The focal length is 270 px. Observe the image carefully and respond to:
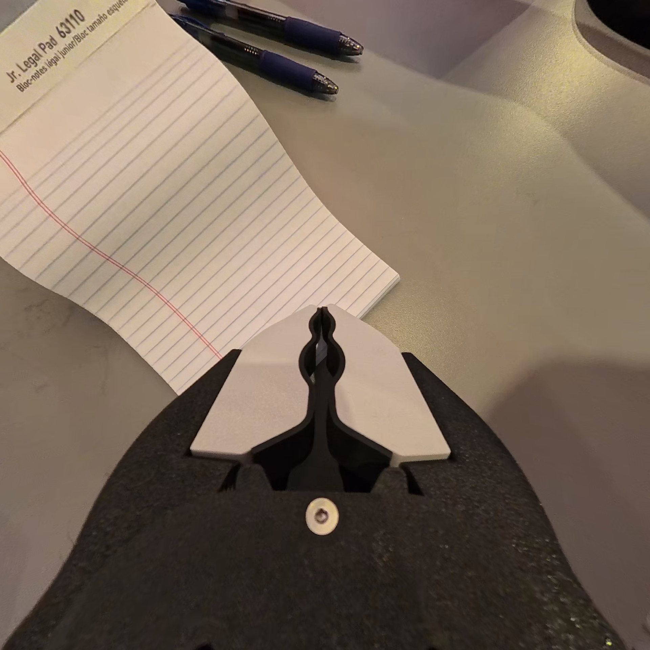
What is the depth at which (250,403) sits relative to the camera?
7.6cm

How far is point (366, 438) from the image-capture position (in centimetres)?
6.7

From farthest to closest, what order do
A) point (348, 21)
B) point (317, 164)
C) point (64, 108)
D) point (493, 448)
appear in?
point (348, 21), point (317, 164), point (64, 108), point (493, 448)

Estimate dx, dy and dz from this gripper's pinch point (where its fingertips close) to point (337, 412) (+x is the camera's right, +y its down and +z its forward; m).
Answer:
(0.004, 0.031, -0.071)

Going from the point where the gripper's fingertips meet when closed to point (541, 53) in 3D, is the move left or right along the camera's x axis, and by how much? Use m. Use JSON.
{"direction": "right", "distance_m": 0.145}

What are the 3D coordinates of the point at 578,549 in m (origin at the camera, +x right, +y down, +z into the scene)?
(0.115, 0.102, 0.124)

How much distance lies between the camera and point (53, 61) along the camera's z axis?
11.7 cm

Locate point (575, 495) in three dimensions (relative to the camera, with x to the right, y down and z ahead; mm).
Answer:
(118, 81, 129)

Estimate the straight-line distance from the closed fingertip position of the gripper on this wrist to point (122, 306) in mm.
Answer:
114

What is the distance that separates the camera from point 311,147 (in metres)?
0.172

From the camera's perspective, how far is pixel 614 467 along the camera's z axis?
0.131 m

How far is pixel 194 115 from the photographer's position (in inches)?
5.28

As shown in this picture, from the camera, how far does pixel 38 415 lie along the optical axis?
0.472ft

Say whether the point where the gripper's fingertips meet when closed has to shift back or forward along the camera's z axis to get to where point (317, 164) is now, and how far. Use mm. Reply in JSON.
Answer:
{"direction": "forward", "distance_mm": 25}

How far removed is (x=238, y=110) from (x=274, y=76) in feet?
0.200

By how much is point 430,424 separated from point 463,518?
23 millimetres

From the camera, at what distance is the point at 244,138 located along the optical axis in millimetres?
153

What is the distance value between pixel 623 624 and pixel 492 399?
0.104 meters

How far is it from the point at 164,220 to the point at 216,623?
16.5cm

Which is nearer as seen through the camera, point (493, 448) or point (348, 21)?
point (493, 448)

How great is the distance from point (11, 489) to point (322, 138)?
0.257m

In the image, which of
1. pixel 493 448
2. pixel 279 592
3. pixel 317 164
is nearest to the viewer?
pixel 279 592

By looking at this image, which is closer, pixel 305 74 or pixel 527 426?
pixel 527 426

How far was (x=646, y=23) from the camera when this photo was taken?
0.172m

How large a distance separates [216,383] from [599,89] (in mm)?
282

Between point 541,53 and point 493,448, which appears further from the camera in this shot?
point 541,53

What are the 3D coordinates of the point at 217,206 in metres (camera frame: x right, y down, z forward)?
(-0.062, -0.069, 0.158)
